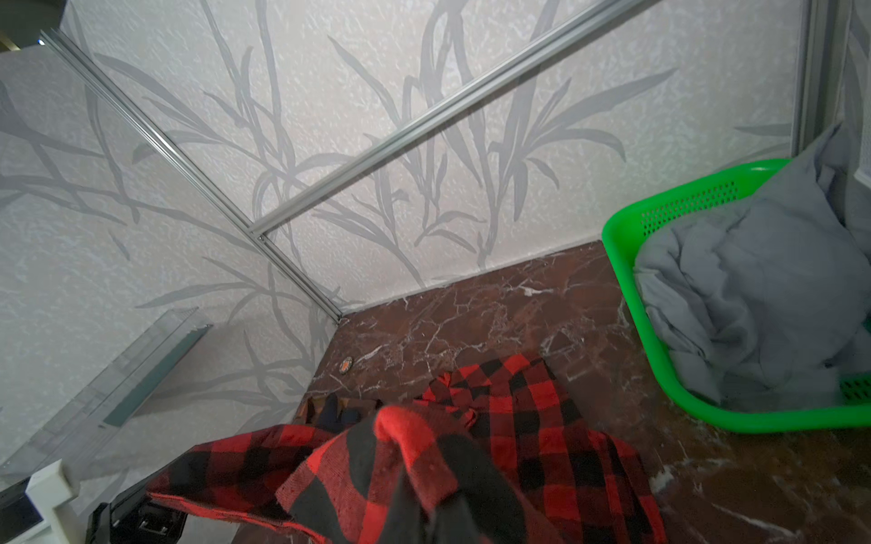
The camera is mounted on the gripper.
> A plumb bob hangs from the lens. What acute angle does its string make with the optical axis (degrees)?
59°
